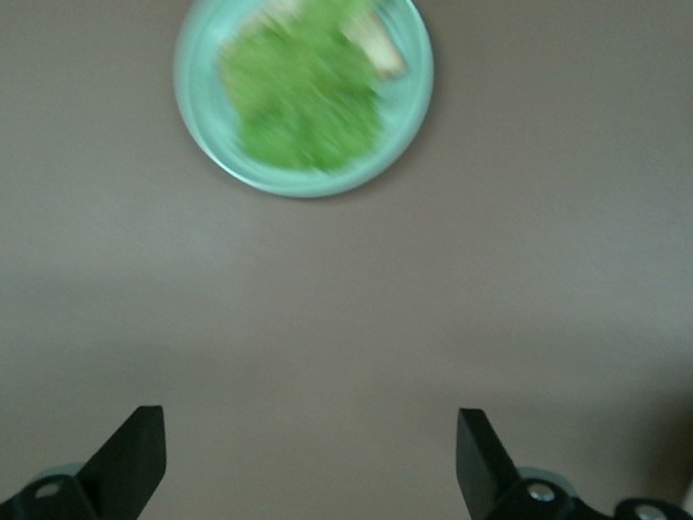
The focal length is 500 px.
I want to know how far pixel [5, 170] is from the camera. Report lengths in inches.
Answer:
About 16.8 inches
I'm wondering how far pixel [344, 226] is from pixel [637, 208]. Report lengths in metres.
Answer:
About 0.222 metres
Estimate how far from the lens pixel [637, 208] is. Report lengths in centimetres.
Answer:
About 37.4 centimetres
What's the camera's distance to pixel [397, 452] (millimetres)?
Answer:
About 385 millimetres
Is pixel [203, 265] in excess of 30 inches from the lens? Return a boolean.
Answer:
False
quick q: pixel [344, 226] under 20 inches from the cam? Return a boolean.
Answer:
True
